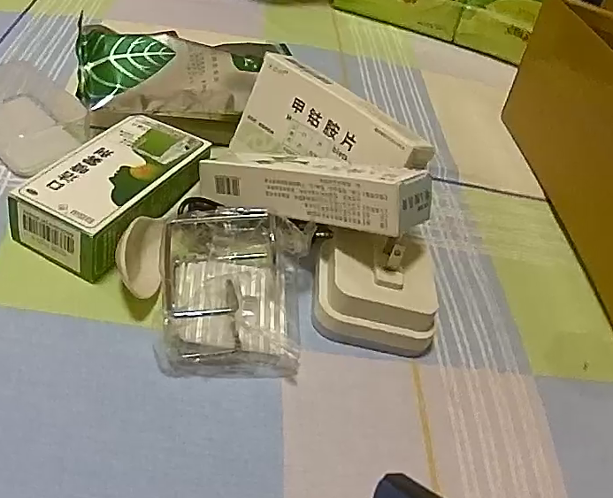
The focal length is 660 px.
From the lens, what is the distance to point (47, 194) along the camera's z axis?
0.310 meters

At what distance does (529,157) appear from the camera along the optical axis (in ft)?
1.712

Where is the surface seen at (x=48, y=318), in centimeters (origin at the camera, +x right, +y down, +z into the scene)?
(-12.0, 3.2, 29.0)

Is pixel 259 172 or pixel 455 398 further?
pixel 259 172

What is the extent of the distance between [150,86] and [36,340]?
18.2 cm

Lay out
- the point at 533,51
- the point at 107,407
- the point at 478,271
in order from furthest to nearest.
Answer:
the point at 533,51
the point at 478,271
the point at 107,407

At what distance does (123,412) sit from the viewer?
0.263 metres

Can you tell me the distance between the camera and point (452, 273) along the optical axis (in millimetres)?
394

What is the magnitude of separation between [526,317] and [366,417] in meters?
0.142

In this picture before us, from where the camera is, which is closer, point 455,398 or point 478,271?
point 455,398

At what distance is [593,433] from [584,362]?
0.052m

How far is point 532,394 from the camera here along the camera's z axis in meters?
0.336

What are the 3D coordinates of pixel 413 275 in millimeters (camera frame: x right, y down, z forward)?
(55, 13, 336)

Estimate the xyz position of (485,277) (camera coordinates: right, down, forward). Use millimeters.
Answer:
(111, 15, 400)

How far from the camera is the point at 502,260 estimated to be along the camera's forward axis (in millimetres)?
419

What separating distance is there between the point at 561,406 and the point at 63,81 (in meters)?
0.392

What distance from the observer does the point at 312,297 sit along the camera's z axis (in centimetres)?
34.7

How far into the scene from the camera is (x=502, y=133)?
551mm

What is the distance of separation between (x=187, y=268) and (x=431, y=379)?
0.132 meters

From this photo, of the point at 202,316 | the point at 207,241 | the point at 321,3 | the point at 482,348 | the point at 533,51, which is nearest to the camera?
the point at 202,316

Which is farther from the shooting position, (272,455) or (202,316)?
(202,316)

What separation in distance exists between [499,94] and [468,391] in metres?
0.374

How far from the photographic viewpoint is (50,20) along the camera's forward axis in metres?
0.517
